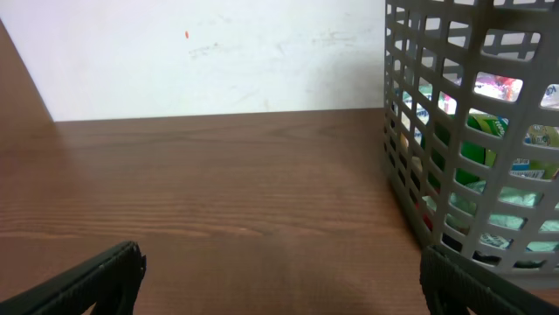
- How far into the scene is the point at (452, 248), counting from the camera?
1) 5.2 centimeters
2) 24.0 centimeters
3) 51.4 centimeters
4) 11.2 centimeters
- 2
- From where this photo was taken, how far away is the point at (483, 17)?
1) 14.7 centimeters
2) 6.9 centimeters
- 1
- Tell me how far into the scene the point at (125, 210) sits, measured from the camera.
1) 17.4 centimeters
2) 37.5 centimeters
3) 81.0 centimeters
4) 8.0 centimeters
- 2
